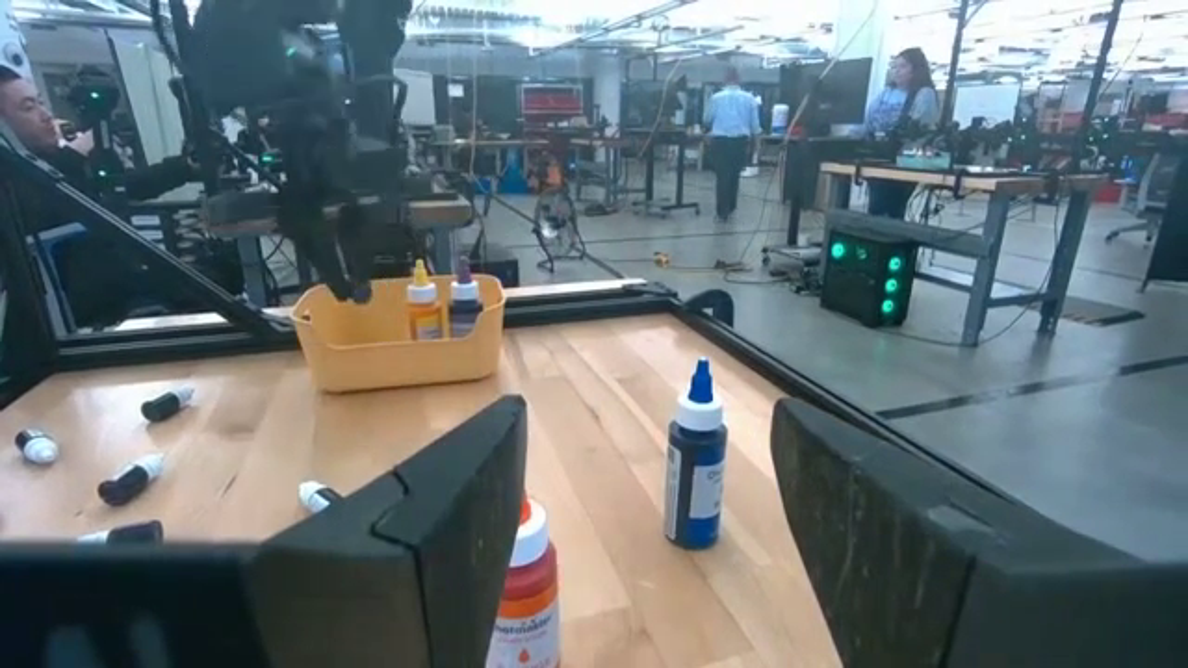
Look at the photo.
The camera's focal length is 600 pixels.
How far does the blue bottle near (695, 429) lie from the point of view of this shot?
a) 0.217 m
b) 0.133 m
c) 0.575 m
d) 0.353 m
d)

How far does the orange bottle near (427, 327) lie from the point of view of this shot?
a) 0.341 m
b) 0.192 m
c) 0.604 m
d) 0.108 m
c)

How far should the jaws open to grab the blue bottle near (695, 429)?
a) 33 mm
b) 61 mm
a)

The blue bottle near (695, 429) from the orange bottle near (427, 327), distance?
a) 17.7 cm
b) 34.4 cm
b)

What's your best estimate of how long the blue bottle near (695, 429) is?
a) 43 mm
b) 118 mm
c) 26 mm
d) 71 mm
b)

